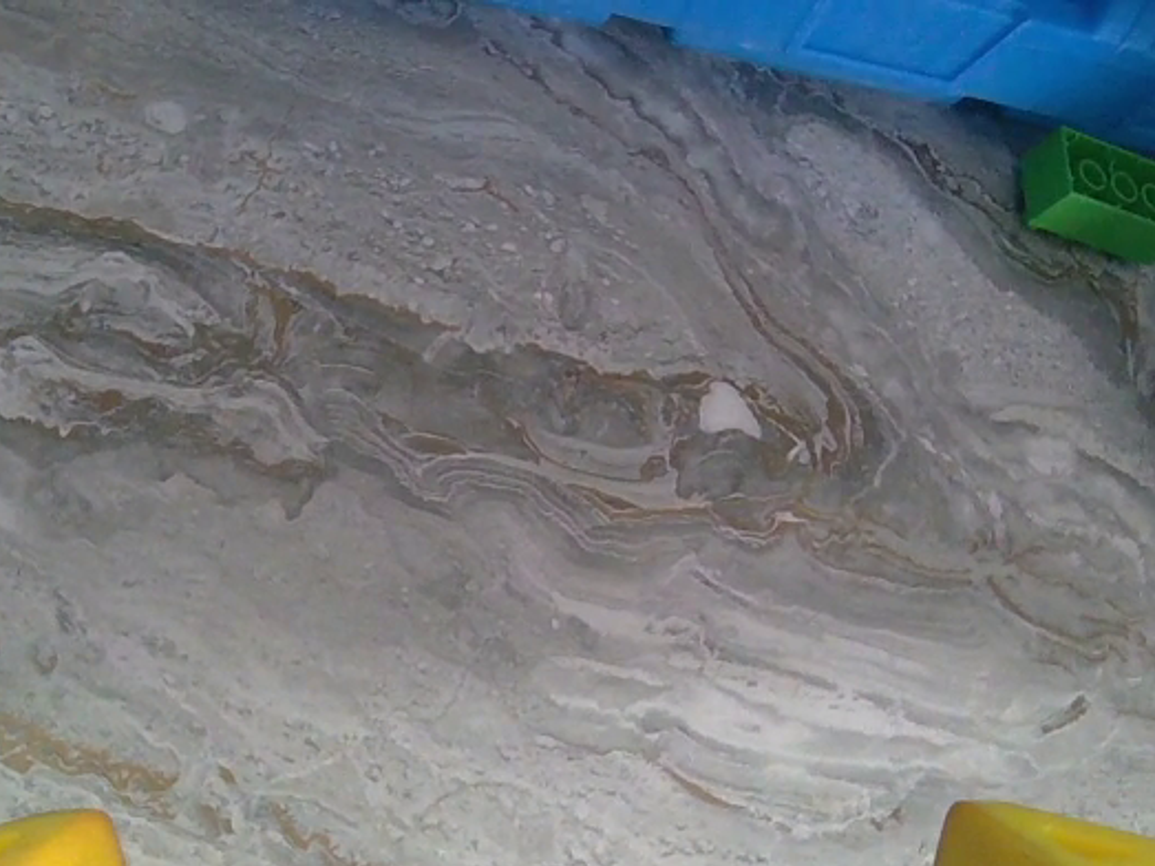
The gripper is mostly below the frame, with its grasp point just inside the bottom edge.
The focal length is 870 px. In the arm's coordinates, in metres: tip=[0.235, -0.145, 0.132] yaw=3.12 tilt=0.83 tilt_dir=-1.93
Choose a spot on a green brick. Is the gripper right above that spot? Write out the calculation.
Green brick: pixel (1092, 193)
Going straight down, the gripper lands at: (348, 839)
Gap right in the picture ≈ 0.259 m
Gap up in the picture ≈ 0.228 m
Picture right, in the arm's axes = (cos(yaw), sin(yaw)) = (cos(3.12), sin(3.12)) = (-1.000, 0.022)
Picture up, in the arm's axes = (-sin(yaw), cos(yaw)) = (-0.022, -1.000)
Move = gap right * picture right + gap up * picture up = 0.259 * (-1.000, 0.022) + 0.228 * (-0.022, -1.000) = (-0.264, -0.222) m
Target = tip + move = (0.235, -0.145) + (-0.264, -0.222) = (-0.029, -0.367) m
Length of the move = sqrt((-0.264)^2 + (-0.222)^2) = 0.345 m
Lined up (within 0.02 m)? 0.345 >= 0.02, so no
